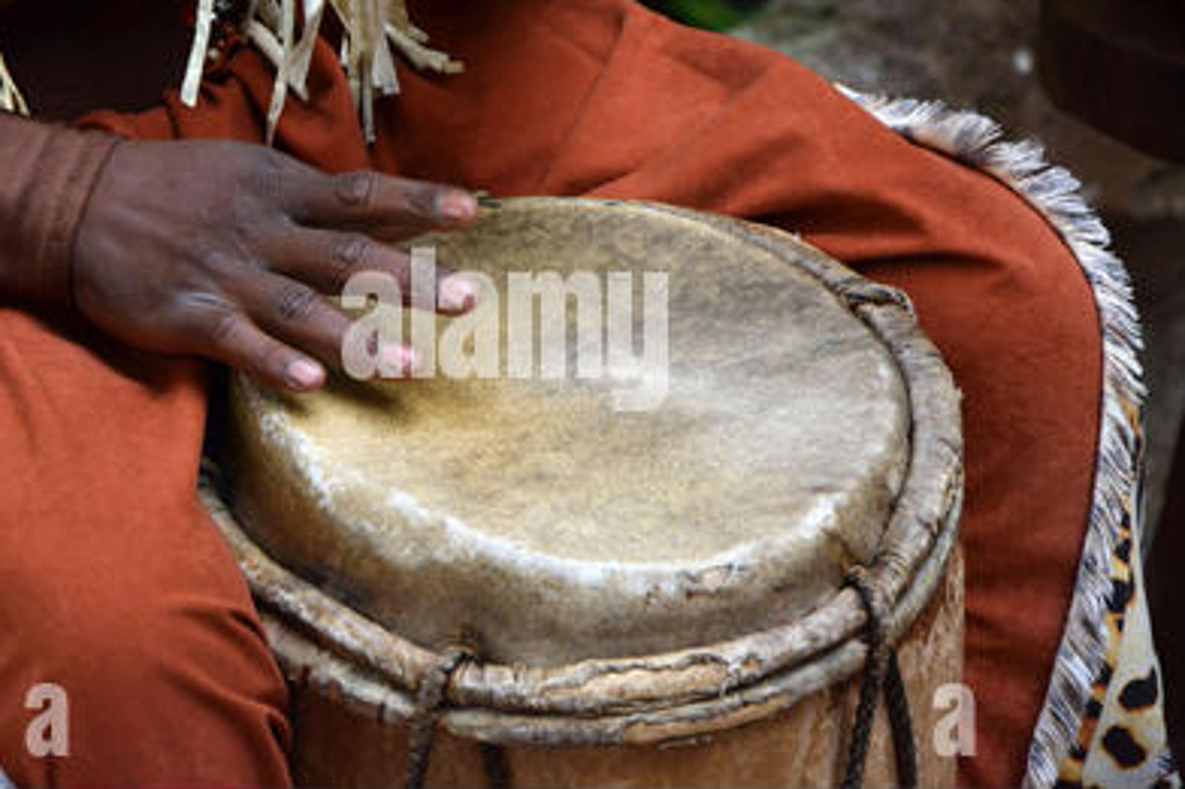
(1) Let me know the length of the drum head seen at (x=590, y=454).
Solution: 11.7 inches.
(2) In this picture, how far from the camera is the drum rim seen at (x=678, y=672)?
Solution: 42.9 inches.
(3) 27 inches wide hole, the djembe drum seen at (x=618, y=533) pass or not
Solution: Yes.
(4) I'm wondering how far the drum head seen at (x=590, y=454) is from the drum rim seen at (x=678, y=672).
Solution: 4.5 inches.
(5) how wide the drum rim seen at (x=678, y=672) is?
Solution: 10.8 inches.
